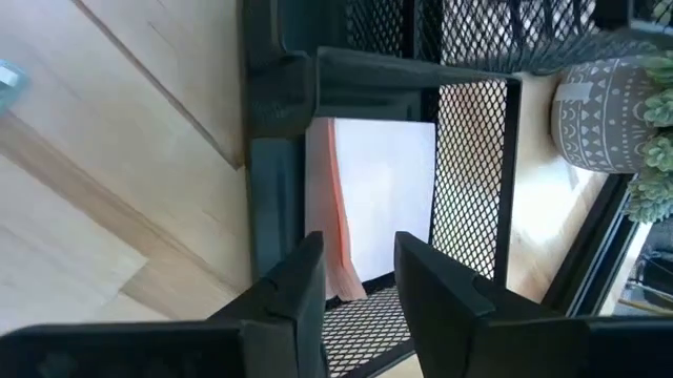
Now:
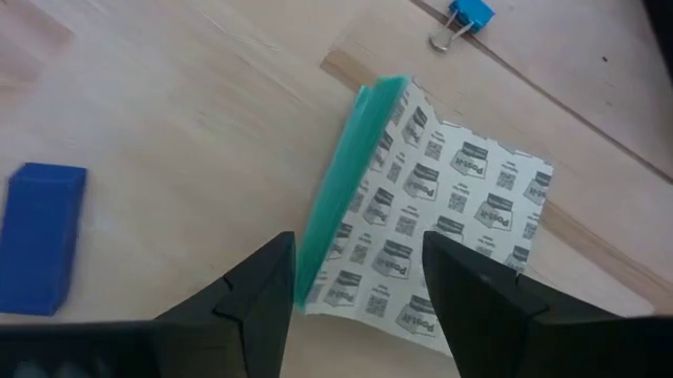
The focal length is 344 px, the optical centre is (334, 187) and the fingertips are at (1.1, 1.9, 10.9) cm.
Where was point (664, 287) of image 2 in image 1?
[160, 236]
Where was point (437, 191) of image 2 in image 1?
out of view
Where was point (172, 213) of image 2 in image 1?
out of view
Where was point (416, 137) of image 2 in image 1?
out of view
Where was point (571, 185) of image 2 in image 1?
[51, 102]
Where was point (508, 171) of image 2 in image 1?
out of view
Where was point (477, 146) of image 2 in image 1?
out of view
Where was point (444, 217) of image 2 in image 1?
out of view
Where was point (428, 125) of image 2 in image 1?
out of view
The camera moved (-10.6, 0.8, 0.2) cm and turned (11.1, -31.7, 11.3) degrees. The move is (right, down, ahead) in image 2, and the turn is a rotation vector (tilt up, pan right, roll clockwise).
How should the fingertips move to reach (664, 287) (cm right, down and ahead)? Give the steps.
Match in image 1: (160, 236)
Lens distortion: small
Corrected for the turn = (160, 236) rotated by (-11.1, 31.7, -11.3) degrees = (378, 313)
Disparity in x = 378 - 664 = -286 px
Pixels from centre = 378 - 334 = 44 px
Depth = (focal length * move right - pixels from centre * move ahead) / disparity = (344 * (-10.6) - 44 * 0.2) / (-286) = (-3646.4 - 8.8) / (-286) = -3655.2 / (-286) = 12.8 cm
Right of the camera = (x - centre x) * depth / focal length = (664 - 334) * 12.8 / 344 = 12.3 cm
Down from the camera = (y - centre y) * depth / focal length = (287 - 187) * 12.8 / 344 = 3.7 cm
Offset = (right, down, depth) - fingertips = (12.3, 3.7, 12.8) - (1.1, 1.9, 10.9) = (11.2, 1.8, 1.9) cm
Would closing now pinch that exact spot? no
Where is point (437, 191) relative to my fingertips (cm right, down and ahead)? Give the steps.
Match in image 1: out of view, so can't triangulate
Estimated depth ~ 12.6 cm
Right of the camera = (x - centre x) * depth / focal length = (437 - 334) * 12.6 / 344 = 3.8 cm
Down from the camera = (y - centre y) * depth / focal length = (191 - 187) * 12.6 / 344 = 0.1 cm
Offset = (right, down, depth) - fingertips = (3.8, 0.1, 12.6) - (1.1, 1.9, 10.9) = (2.7, -1.8, 1.7) cm
Would closing now pinch that exact spot? no
